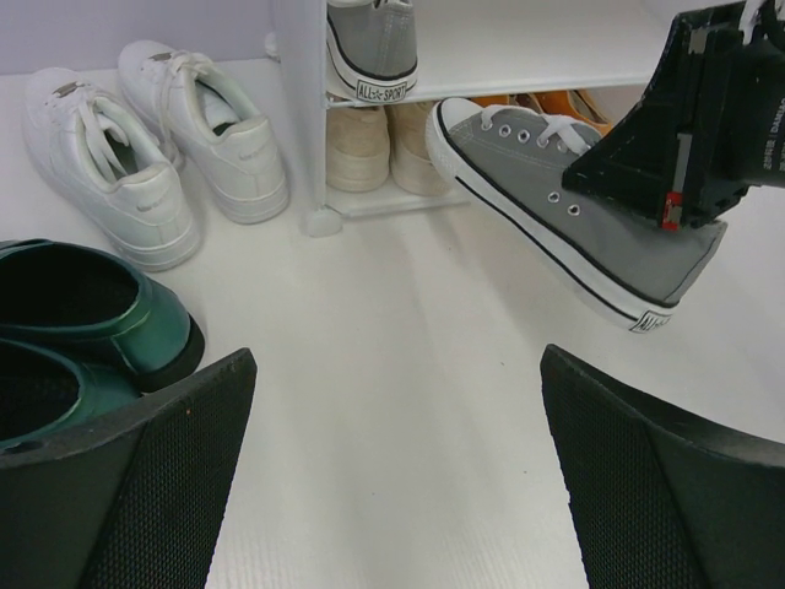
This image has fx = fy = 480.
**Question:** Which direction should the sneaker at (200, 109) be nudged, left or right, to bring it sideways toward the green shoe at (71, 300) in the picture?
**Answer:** left

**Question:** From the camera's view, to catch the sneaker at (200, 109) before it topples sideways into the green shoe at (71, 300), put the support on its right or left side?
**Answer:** left

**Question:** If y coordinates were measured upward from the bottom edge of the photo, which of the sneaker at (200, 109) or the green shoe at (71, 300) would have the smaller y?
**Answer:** the green shoe

